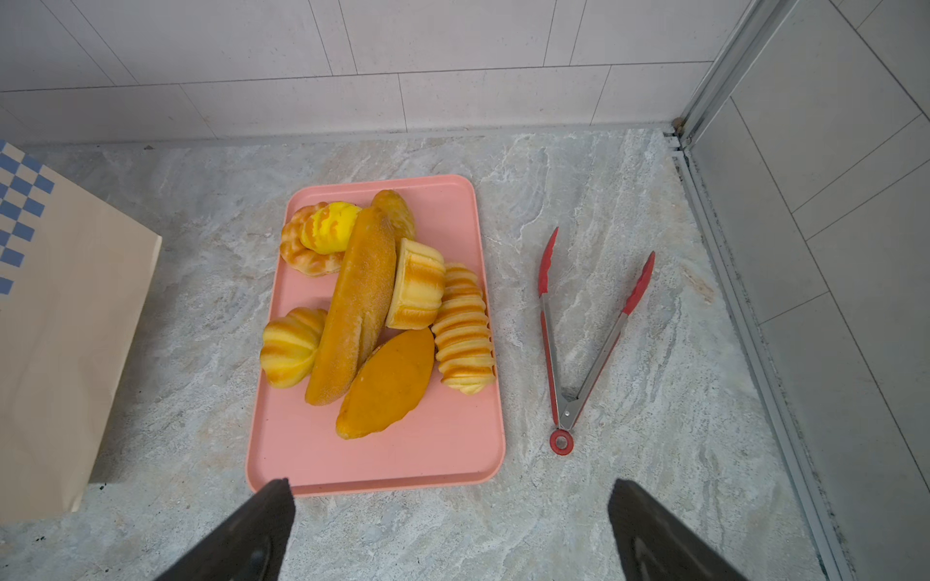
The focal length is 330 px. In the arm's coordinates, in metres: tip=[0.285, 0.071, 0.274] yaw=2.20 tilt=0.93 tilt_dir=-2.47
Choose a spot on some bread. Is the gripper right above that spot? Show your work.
Bread: at (366, 275)
Where the gripper would land: (460, 491)
Error right in the image ≈ -0.083 m
Error up in the image ≈ 0.173 m
Image right, in the arm's axes = (cos(yaw), sin(yaw)) = (cos(2.20), sin(2.20)) = (-0.589, 0.808)
Image up, in the arm's axes = (-sin(yaw), cos(yaw)) = (-0.808, -0.589)
Move = error right × image right + error up × image up = -0.083 × (-0.589, 0.808) + 0.173 × (-0.808, -0.589) = (-0.091, -0.169) m
New position = tip + move = (0.285, 0.071) + (-0.091, -0.169) = (0.194, -0.098) m
Length of the move = √((-0.091)² + (-0.169)²) = 0.192 m
Lined up (within 0.02 m)? 0.192 ≥ 0.02, so no
